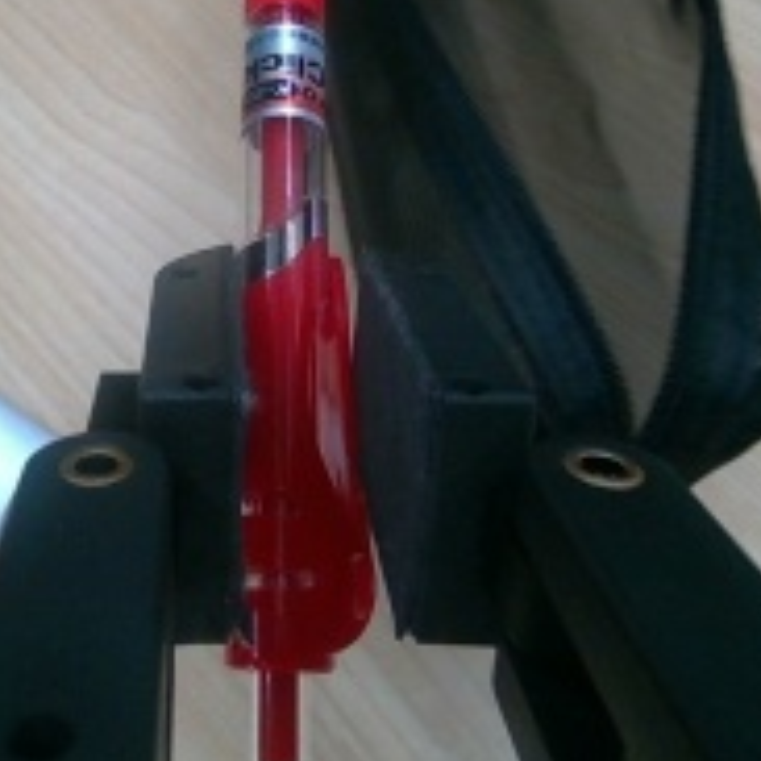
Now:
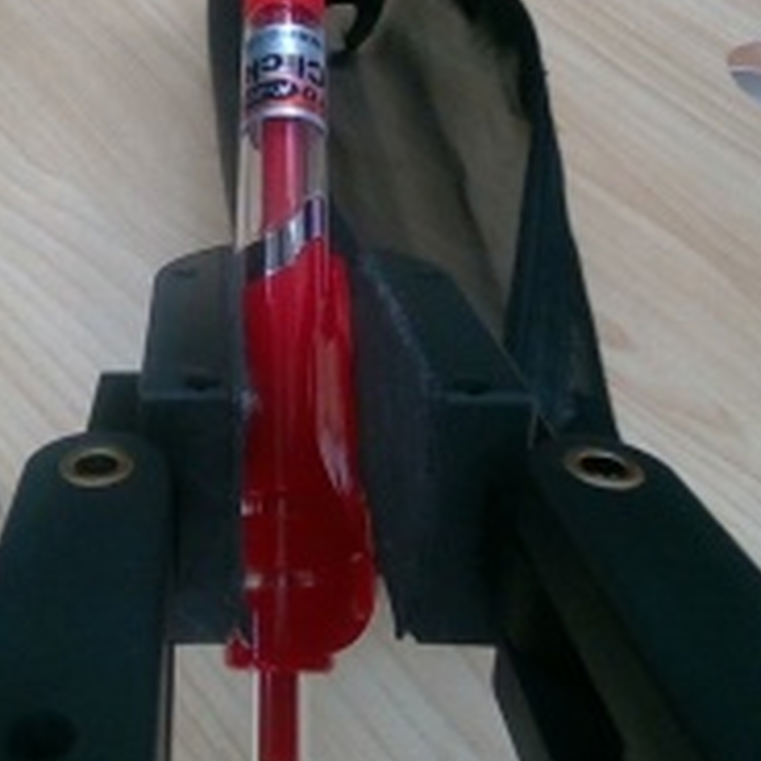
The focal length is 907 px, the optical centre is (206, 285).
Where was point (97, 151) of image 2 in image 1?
[179, 84]
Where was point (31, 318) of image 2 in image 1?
[112, 261]
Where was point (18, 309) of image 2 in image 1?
[98, 252]
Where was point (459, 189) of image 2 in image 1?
[585, 120]
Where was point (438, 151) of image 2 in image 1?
[559, 80]
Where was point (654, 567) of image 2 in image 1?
on the gripper
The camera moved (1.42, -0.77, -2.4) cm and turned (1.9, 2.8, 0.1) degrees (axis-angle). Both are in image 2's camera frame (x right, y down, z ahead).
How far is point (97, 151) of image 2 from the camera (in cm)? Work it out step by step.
In image 1: (179, 84)
Lens distortion: small
With the camera's turn undone = (179, 84) rotated by (-1.9, -2.8, -0.1) degrees = (135, 115)
Parallax in x = 135 - 97 = 38 px
Pixels from centre = 135 - 206 = -71 px
Depth = (focal length * move right - pixels from centre * move ahead) / parallax = (907 * 1.42 - (-71) * (-2.4)) / 38 = (1287.94 - 170.4) / 38 = 1117.54 / 38 = 29.4 cm
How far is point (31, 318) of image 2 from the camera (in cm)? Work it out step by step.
In image 1: (112, 261)
Lens distortion: small
With the camera's turn undone = (112, 261) rotated by (-1.9, -2.8, -0.1) degrees = (67, 291)
Parallax in x = 67 - 31 = 36 px
Pixels from centre = 67 - 206 = -139 px
Depth = (focal length * move right - pixels from centre * move ahead) / parallax = (907 * 1.42 - (-139) * (-2.4)) / 36 = (1287.94 - 333.6) / 36 = 954.34 / 36 = 26.5 cm
